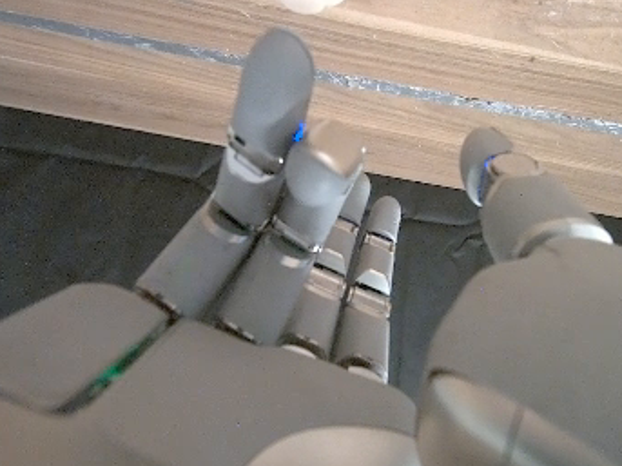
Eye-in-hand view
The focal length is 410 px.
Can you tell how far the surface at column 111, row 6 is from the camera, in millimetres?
around 292 mm
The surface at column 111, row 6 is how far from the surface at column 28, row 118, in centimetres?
around 38.0 cm
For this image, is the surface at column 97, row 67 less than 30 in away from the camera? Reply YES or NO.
YES
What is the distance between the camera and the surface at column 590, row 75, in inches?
around 10.2 in
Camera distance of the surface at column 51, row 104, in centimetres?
around 52.7 cm
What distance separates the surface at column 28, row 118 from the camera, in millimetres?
around 582 mm
